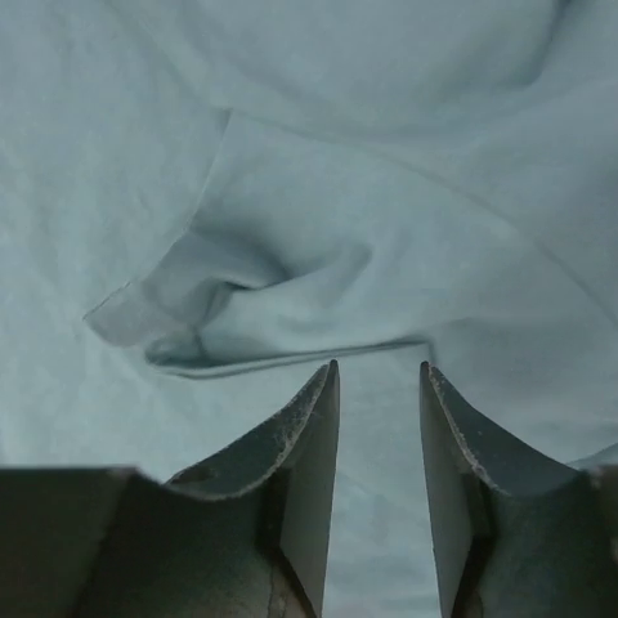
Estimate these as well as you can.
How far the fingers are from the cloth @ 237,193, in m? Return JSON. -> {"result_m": 0.103}
